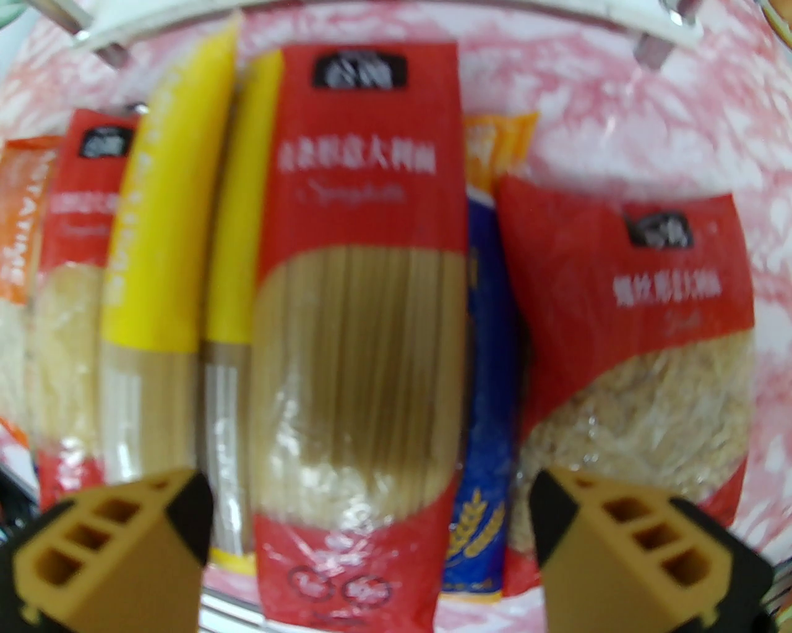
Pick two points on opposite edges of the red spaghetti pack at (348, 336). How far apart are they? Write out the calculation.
Actual size ≈ 8.4 cm
Endpoints: (250, 337), (466, 336)
Apparent size = √((466 - 250)² + (337 - 336)²) = 216 px
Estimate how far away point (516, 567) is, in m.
0.166
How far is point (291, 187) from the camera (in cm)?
15.3
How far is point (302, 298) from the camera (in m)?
0.150
